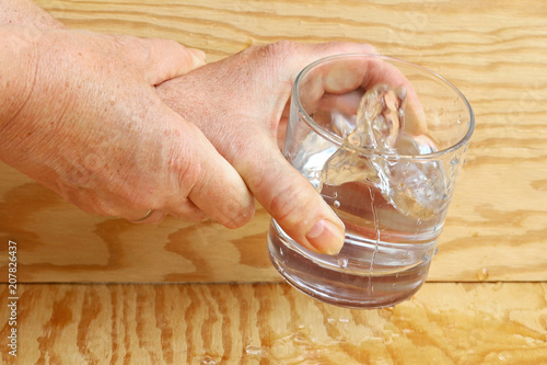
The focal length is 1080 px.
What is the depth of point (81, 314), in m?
0.590
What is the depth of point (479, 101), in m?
0.614
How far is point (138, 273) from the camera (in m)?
0.622
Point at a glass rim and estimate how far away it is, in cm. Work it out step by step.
Pixel: (373, 151)
Edges: (292, 92), (472, 129)
Size in pixels = √((472 − 292)² + (129 − 92)²) = 184 px
True size ≈ 7.9 cm
Distance from the camera = focal length × true size / size in pixels = 1080 × 7.9 / 184 = 46.4 cm
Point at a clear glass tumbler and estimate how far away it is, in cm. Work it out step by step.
Pixel: (373, 179)
Edges: (356, 306), (388, 58)
Size in pixels = √((388 − 356)² + (306 − 58)²) = 250 px
True size ≈ 11.6 cm
Distance from the camera = focal length × true size / size in pixels = 1080 × 11.6 / 250 = 50.1 cm
